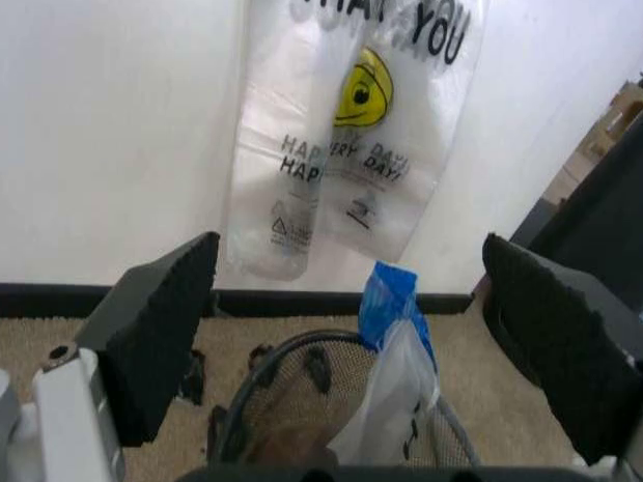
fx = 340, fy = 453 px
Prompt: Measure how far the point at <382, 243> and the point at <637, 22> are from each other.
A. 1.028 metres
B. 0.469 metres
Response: B

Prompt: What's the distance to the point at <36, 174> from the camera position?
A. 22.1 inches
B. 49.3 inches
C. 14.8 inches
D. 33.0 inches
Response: C

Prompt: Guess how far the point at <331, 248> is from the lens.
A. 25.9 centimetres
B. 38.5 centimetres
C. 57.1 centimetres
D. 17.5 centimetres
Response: C

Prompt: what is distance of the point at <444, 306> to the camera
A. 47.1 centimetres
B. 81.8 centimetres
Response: B

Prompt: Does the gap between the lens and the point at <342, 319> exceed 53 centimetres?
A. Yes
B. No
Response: A

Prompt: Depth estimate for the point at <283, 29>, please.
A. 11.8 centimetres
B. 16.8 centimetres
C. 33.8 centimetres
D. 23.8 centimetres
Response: C

